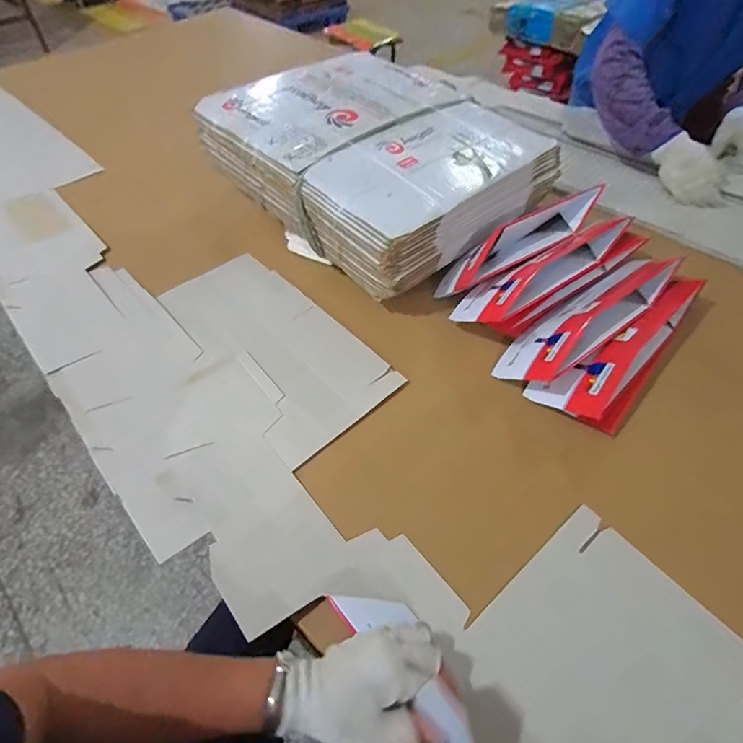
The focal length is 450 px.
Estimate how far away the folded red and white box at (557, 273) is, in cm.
72.0
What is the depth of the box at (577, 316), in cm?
65.9
